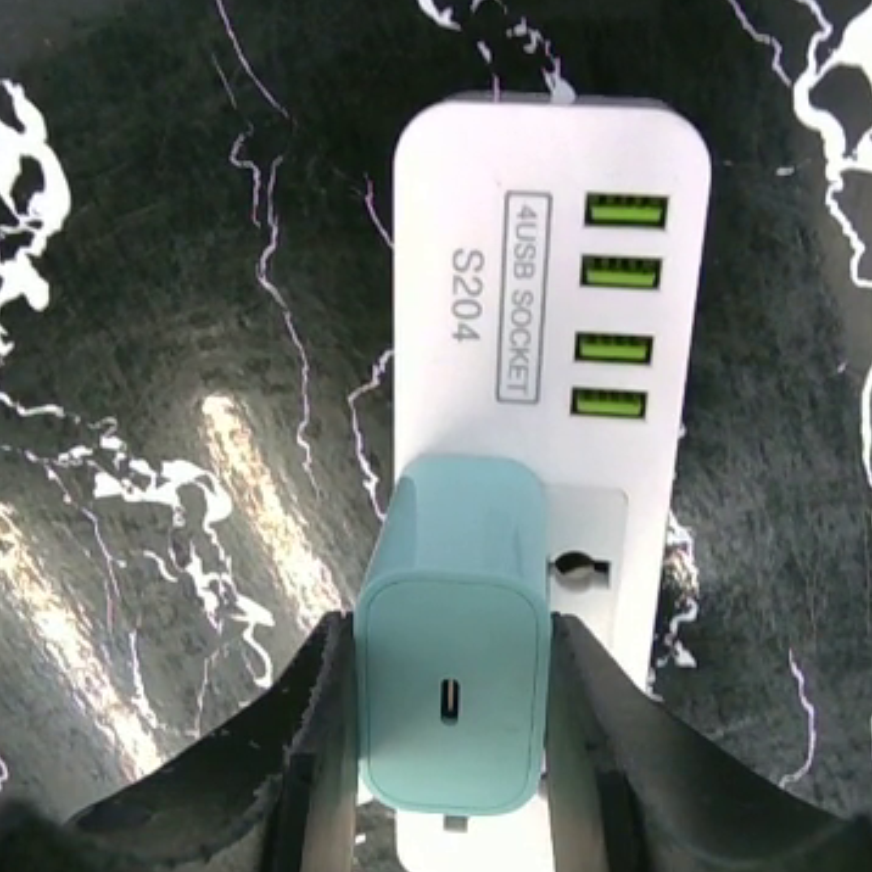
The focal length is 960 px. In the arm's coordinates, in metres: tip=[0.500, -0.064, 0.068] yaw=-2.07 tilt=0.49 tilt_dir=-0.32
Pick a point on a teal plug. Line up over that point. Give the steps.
Teal plug: pixel (454, 600)
Where the gripper would land: (456, 636)
Offset right in the picture ≈ 0.001 m
Offset up in the picture ≈ 0.014 m
Picture right, in the arm's axes = (cos(yaw), sin(yaw)) = (cos(-2.07), sin(-2.07)) = (-0.479, -0.878)
Picture up, in the arm's axes = (-sin(yaw), cos(yaw)) = (0.878, -0.479)
Move = offset right · picture right + offset up · picture up = 0.001 · (-0.479, -0.878) + 0.014 · (0.878, -0.479) = (0.012, -0.008) m
Goal = tip + move = (0.500, -0.064) + (0.012, -0.008) = (0.512, -0.072) m
Length of the move = √(0.012² + (-0.008)²) = 0.014 m
Lined up already (within 0.02 m)? 0.014 < 0.02, so yes
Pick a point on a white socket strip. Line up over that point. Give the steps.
White socket strip: pixel (546, 220)
Where the gripper would land: (456, 636)
Offset right in the picture ≈ 0.013 m
Offset up in the picture ≈ 0.060 m
Picture right, in the arm's axes = (cos(yaw), sin(yaw)) = (cos(-2.07), sin(-2.07)) = (-0.479, -0.878)
Picture up, in the arm's axes = (-sin(yaw), cos(yaw)) = (0.878, -0.479)
Move = offset right · picture right + offset up · picture up = 0.013 · (-0.479, -0.878) + 0.060 · (0.878, -0.479) = (0.046, -0.040) m
Goal = tip + move = (0.500, -0.064) + (0.046, -0.040) = (0.546, -0.104) m
Length of the move = √(0.046² + (-0.040)²) = 0.061 m
Lined up already (within 0.02 m)? 0.061 ≥ 0.02, so no
